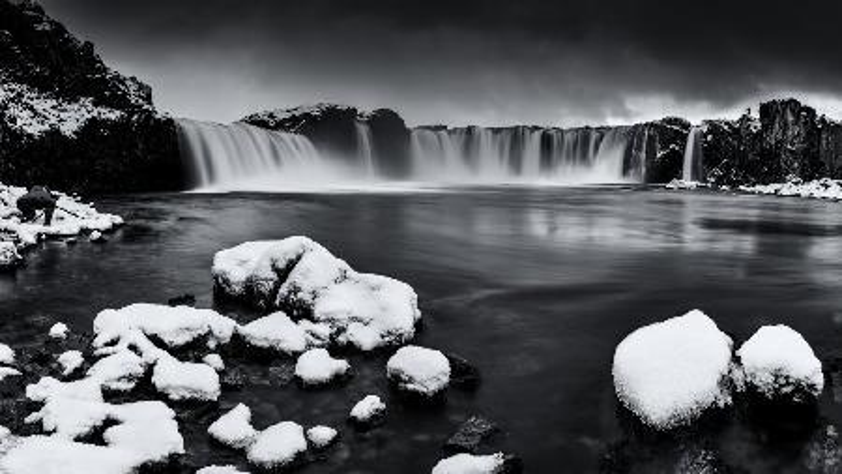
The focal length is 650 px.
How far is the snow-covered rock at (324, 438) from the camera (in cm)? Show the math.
Opposite edges: (306, 434), (338, 434)
True size ≈ 30.1 cm
Size in pixels = 338 - 306 = 32 px
Distance = focal length × true size / size in pixels = 650 × 30.1 / 32 = 611.4 cm
